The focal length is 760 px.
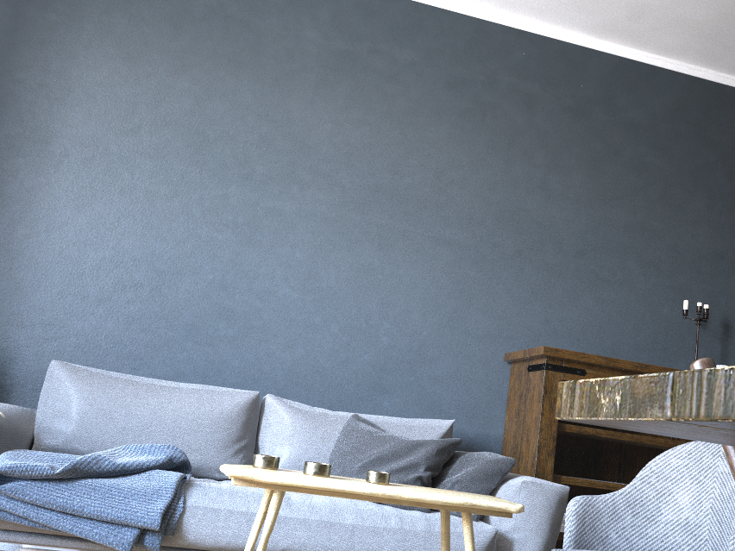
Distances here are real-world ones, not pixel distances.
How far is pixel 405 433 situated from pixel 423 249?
0.99m

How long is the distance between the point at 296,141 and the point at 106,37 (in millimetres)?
1007

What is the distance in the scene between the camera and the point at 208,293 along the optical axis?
3579mm

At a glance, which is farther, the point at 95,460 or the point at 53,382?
the point at 53,382

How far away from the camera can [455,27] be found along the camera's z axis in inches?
162

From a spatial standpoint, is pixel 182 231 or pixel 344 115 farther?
pixel 344 115

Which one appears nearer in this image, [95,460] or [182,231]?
[95,460]

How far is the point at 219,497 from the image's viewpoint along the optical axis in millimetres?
2622

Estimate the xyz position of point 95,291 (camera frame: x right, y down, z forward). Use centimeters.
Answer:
(-122, 7, 347)

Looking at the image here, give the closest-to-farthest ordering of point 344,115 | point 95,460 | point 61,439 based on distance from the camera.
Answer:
point 95,460
point 61,439
point 344,115

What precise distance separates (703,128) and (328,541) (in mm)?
3220

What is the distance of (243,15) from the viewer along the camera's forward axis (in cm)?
386

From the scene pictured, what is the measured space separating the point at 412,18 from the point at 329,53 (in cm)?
51

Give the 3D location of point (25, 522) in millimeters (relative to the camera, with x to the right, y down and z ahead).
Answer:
(-1046, 755, 2347)

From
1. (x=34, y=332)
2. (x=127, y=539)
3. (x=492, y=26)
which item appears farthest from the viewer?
(x=492, y=26)

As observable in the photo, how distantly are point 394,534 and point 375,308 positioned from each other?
1323 millimetres

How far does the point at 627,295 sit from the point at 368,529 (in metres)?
2.12

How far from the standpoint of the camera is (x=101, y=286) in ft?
11.4

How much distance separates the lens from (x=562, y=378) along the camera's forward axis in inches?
135

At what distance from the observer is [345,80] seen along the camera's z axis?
3915 millimetres

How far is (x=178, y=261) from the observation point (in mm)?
3577

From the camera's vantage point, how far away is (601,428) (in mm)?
3838

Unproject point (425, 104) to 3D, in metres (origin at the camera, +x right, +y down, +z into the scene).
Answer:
(0.30, -0.89, 3.99)
